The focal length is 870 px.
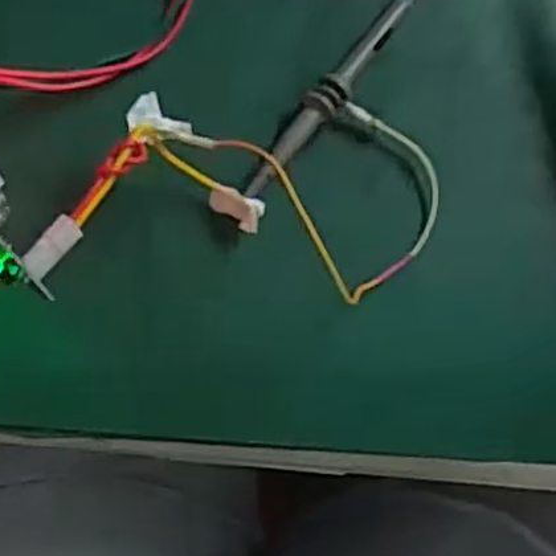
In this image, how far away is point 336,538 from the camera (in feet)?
1.855

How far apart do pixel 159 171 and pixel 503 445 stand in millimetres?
207

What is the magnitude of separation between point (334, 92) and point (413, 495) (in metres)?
0.296

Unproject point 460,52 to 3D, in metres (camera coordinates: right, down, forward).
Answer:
(0.085, -0.106, 0.428)

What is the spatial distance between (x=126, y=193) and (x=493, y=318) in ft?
0.606

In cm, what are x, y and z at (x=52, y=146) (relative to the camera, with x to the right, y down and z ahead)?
(-10.2, -5.9, 38.4)

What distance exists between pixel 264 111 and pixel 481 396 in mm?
171

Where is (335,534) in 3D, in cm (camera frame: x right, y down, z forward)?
(3.7, 16.8, 56.6)

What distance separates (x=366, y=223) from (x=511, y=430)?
0.396 ft

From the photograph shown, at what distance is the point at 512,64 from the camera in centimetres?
41.5

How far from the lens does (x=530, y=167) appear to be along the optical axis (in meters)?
0.415

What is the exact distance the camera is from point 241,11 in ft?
1.313

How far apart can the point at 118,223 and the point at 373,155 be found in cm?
11.8

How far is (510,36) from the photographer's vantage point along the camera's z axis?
0.416m

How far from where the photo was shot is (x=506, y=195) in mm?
421

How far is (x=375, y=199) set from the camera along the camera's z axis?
1.317ft

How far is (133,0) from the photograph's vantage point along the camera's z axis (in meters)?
0.399

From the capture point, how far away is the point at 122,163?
320 millimetres
